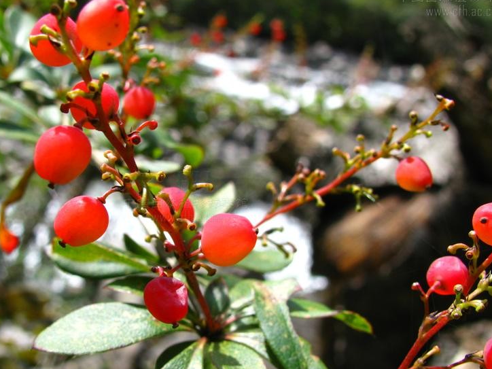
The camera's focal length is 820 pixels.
- 3D distance between the pink berry @ (62, 153) and the green leaf @ (99, 329): 1.3 inches
- the cluster of red berry @ (77, 153) camera range: 4.8 inches
